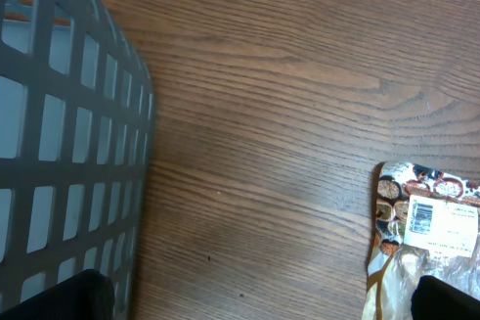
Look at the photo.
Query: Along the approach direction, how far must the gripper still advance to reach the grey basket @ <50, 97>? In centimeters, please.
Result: ~6.4 centimeters
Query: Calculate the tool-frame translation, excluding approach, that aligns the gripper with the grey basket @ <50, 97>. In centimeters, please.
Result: left 8.8 centimeters, up 4.4 centimeters
